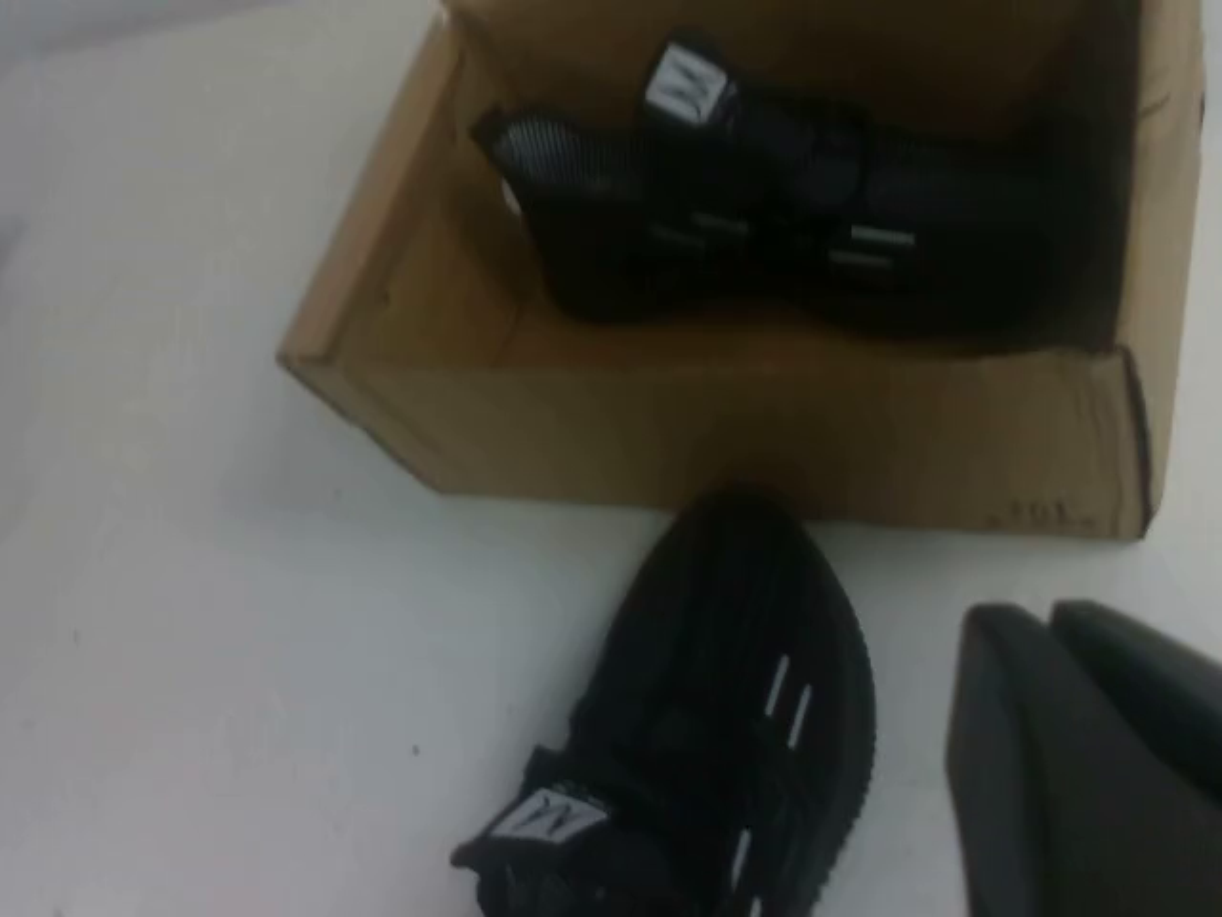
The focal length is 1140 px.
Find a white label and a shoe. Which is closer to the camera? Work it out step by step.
White label: at (690, 85), depth: about 47.2 cm
Shoe: at (701, 791), depth: about 37.0 cm
Depths: 37.0 < 47.2
Closer to the camera: shoe
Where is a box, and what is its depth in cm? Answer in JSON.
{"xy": [426, 333], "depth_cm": 54.4}
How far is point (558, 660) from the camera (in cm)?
48.9
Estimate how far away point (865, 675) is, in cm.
40.7
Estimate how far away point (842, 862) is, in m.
0.398
